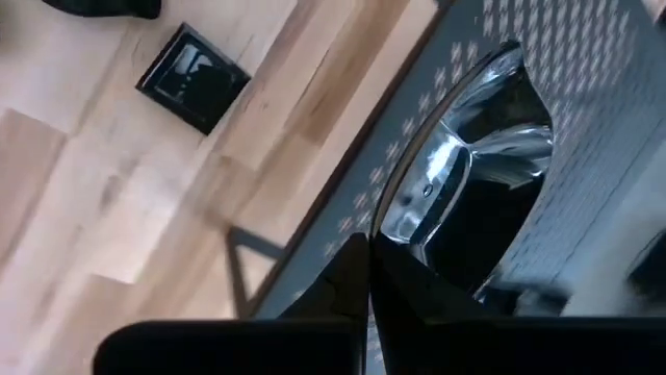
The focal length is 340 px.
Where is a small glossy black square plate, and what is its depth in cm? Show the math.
Position in the image: (193, 79)
Endpoints: (171, 111), (216, 50)
Size in the image = √((216 - 171)² + (111 - 50)²) = 76 px
Physical size ≈ 6.1 cm
Distance = focal length × physical size / size in the image = 340 × 6.1 / 76 = 27.3 cm
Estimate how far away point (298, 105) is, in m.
0.311
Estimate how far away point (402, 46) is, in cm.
33.3
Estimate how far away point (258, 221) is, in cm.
32.8
